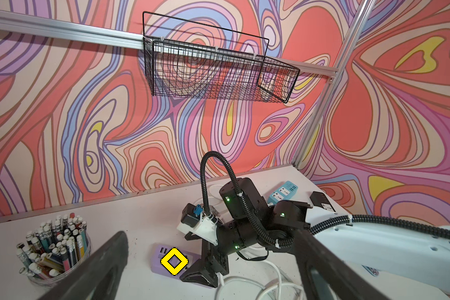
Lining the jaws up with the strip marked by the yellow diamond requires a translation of 8.7 cm left and 33.5 cm down.
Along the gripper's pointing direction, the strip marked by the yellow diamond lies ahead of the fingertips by 18.8 cm.
